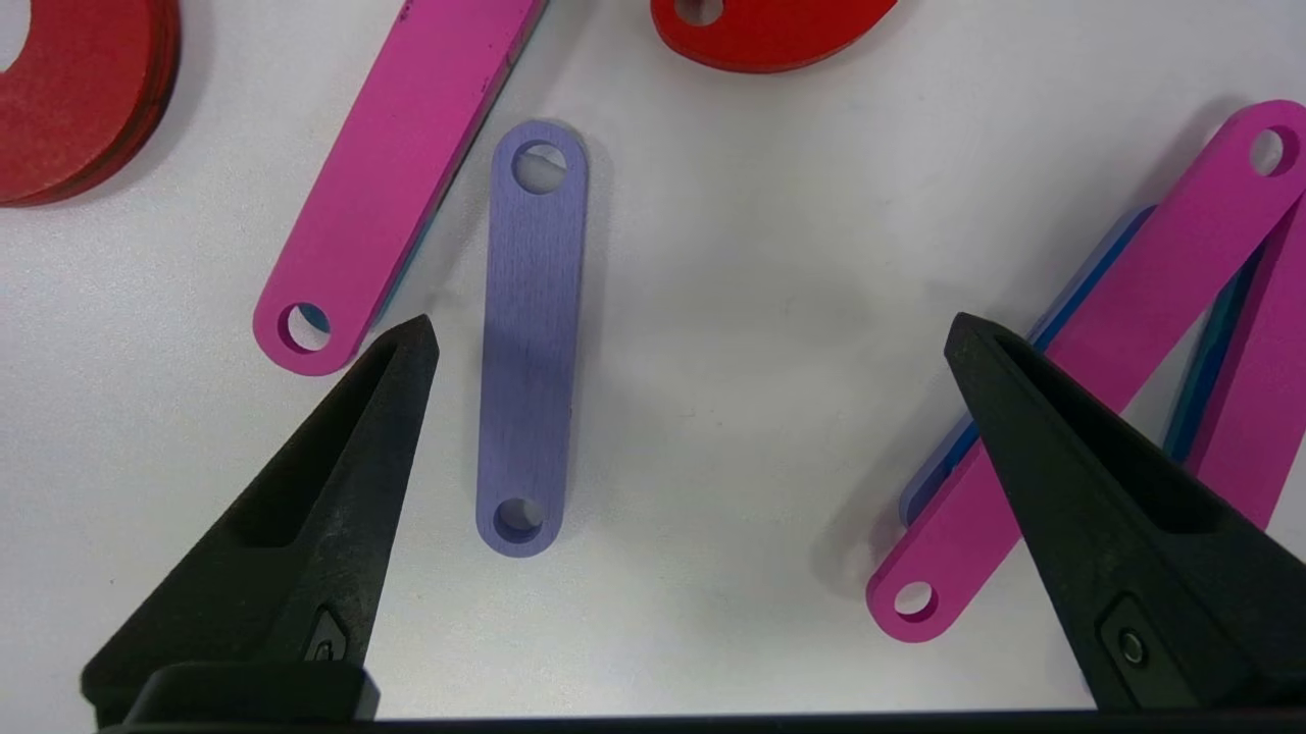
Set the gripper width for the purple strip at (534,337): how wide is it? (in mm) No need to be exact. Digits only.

19

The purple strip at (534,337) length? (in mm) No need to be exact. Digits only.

89

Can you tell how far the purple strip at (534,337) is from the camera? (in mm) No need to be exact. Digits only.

130

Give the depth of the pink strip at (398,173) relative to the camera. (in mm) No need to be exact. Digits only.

120

